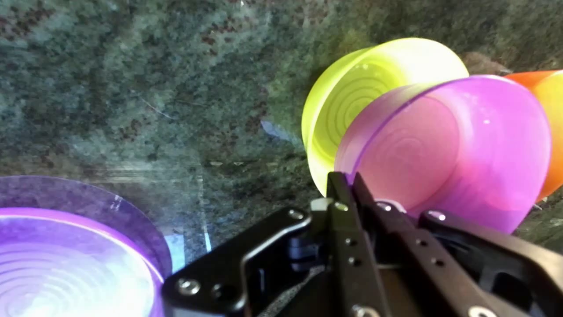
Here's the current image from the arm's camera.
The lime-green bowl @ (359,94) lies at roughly 23.6 cm from the camera.
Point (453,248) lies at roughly 11.3 cm from the camera.
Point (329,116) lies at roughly 23.7 cm from the camera.
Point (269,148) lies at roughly 23.7 cm from the camera.
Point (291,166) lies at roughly 25.0 cm from the camera.
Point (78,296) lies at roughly 23.7 cm from the camera.
